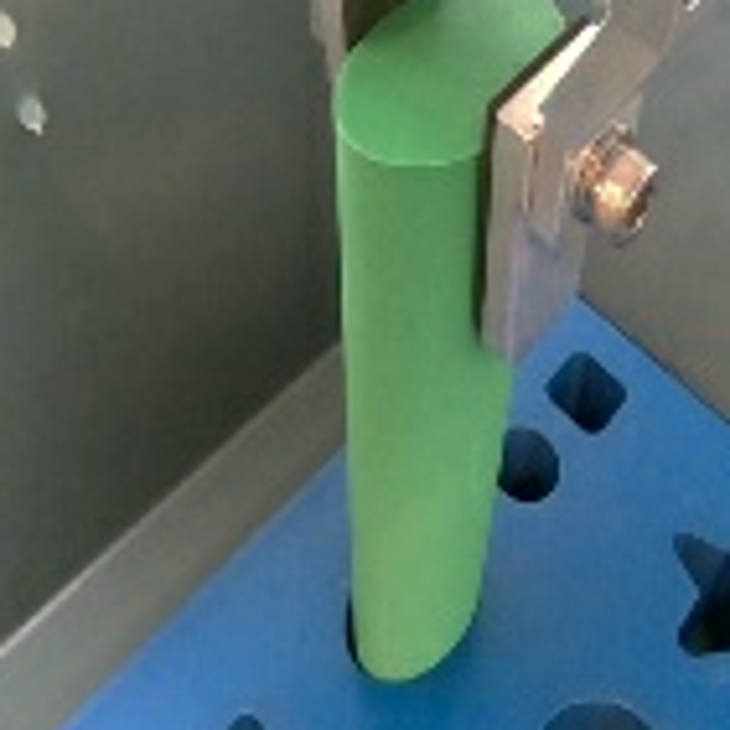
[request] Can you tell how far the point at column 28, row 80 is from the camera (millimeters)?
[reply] 240 millimeters
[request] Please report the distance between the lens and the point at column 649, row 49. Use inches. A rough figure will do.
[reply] 4 inches
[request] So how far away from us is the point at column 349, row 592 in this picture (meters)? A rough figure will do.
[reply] 0.23 meters
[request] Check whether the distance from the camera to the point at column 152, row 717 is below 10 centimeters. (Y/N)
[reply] N
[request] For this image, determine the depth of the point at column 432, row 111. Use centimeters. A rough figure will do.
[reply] 12 centimeters
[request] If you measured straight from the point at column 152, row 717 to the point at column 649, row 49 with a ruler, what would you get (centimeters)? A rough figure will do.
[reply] 18 centimeters
